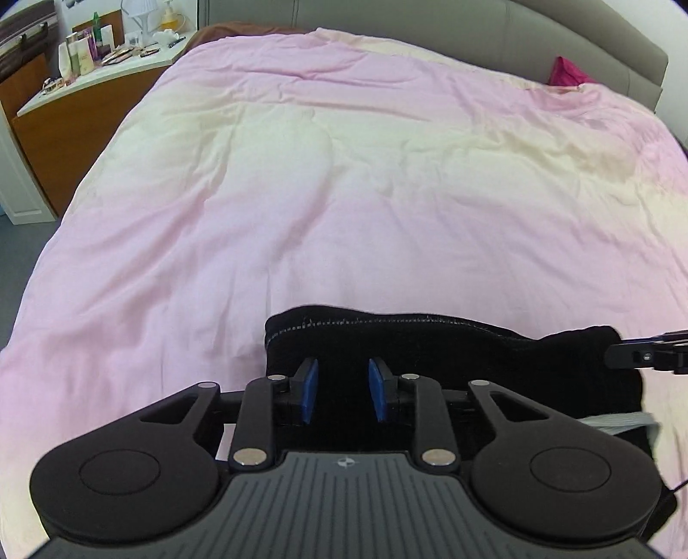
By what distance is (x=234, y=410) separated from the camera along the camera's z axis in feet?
0.291

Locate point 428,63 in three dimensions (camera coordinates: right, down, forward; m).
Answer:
(0.165, -0.461, 0.537)

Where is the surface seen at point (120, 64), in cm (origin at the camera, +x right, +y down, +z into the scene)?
(-66.3, -64.2, 58.3)

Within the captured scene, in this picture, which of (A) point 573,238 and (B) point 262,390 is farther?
(A) point 573,238

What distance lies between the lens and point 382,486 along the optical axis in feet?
0.173

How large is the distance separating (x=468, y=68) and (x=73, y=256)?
90.3 cm

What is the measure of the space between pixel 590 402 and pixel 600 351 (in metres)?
0.036

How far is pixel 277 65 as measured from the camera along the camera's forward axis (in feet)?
1.467

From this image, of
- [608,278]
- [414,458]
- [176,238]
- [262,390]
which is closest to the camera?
[414,458]

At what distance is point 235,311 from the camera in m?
0.228

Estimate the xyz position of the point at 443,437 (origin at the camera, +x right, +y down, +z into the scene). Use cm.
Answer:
(2.2, 3.5, 6.7)

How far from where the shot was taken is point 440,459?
59mm

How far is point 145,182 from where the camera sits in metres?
0.271

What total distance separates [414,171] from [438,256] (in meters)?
0.123

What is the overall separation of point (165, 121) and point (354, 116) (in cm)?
25.5

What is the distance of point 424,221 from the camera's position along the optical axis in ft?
1.036

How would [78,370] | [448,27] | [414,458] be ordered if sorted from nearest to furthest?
[414,458] → [78,370] → [448,27]

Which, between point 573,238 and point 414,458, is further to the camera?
point 573,238

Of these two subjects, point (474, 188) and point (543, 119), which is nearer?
point (474, 188)

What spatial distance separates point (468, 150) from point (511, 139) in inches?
4.13

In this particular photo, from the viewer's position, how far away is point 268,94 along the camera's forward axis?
411 mm

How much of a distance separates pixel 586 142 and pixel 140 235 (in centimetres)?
68.5

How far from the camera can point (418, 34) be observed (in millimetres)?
679
